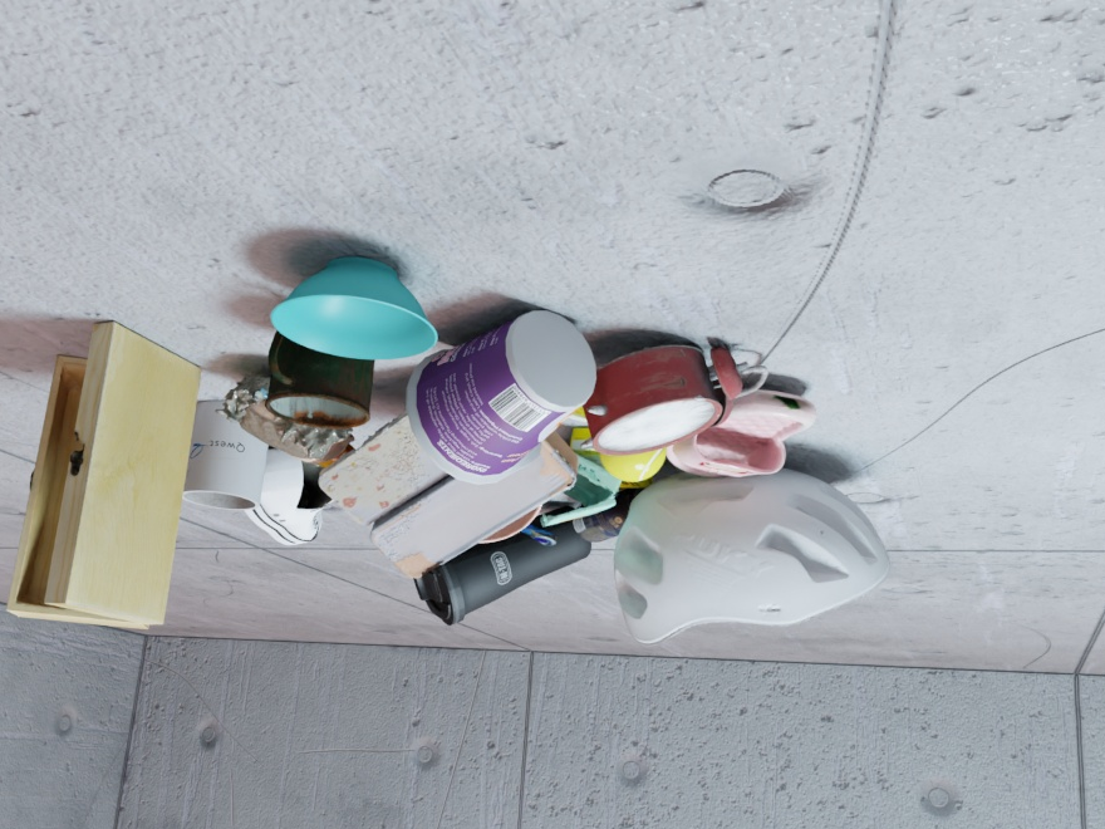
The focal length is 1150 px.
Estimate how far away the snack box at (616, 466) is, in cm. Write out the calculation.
Edges: (569, 439), (663, 466)
True size across the view ≈ 10.4 cm
Size in the image = √((663 - 569)² + (466 - 439)²) = 98 px
Depth = focal length · true size / size in the image = 1150 · 10.4 / 98 = 122.0 cm
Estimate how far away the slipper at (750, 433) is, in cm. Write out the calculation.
Edges: (696, 475), (803, 397)
True size across the view ≈ 12.4 cm
Size in the image = √((803 - 696)² + (475 - 397)²) = 132 px
Depth = focal length · true size / size in the image = 1150 · 12.4 / 132 = 108.0 cm
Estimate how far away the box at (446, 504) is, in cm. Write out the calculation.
Edges: (389, 559), (559, 435)
True size across the view ≈ 19.7 cm
Size in the image = √((559 - 389)² + (559 - 435)²) = 210 px
Depth = focal length · true size / size in the image = 1150 · 19.7 / 210 = 107.9 cm
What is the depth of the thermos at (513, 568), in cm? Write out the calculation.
Edges: (425, 604), (575, 527)
True size across the view ≈ 21.5 cm
Size in the image = √((575 - 425)² + (604 - 527)²) = 169 px
Depth = focal length · true size / size in the image = 1150 · 21.5 / 169 = 146.3 cm
